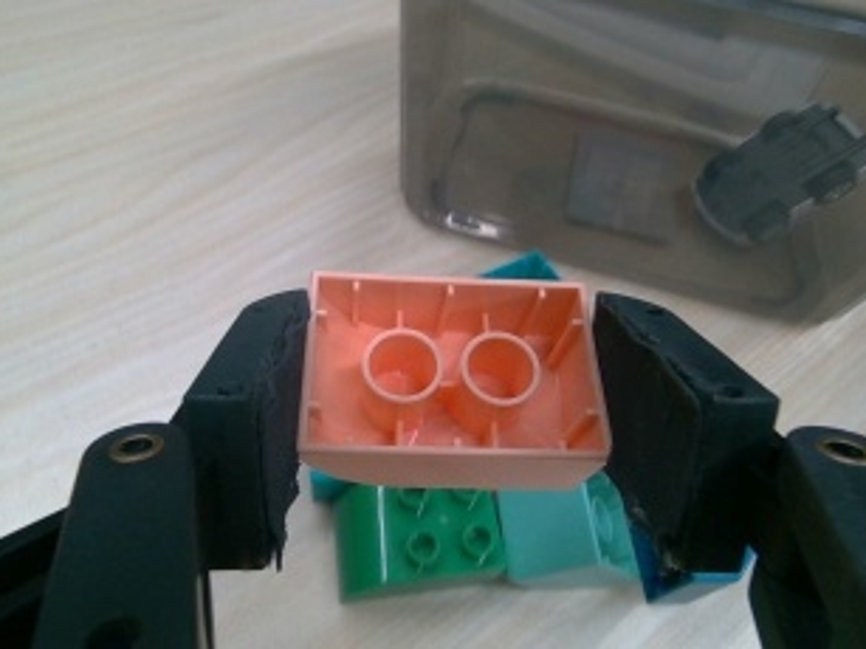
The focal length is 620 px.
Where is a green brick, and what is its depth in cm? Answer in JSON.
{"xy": [416, 546], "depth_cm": 17.7}
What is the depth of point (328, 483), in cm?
19.4
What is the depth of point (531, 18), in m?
0.178
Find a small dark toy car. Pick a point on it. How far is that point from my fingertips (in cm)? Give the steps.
Where the fingertips would meet: pixel (452, 351), depth ≈ 11.4 cm
Small dark toy car: pixel (785, 170), depth ≈ 19.8 cm
Forward = object depth - fingertip depth = 19.8 - 11.4 = 8.4 cm
Right of the fingertips ≈ 11.6 cm
Down from the fingertips ≈ -5.3 cm
Total distance = √(forward² + right² + down²) = √(8.4² + 11.6² + (-5.3)²) = 15.3 cm
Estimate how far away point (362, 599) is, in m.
0.183
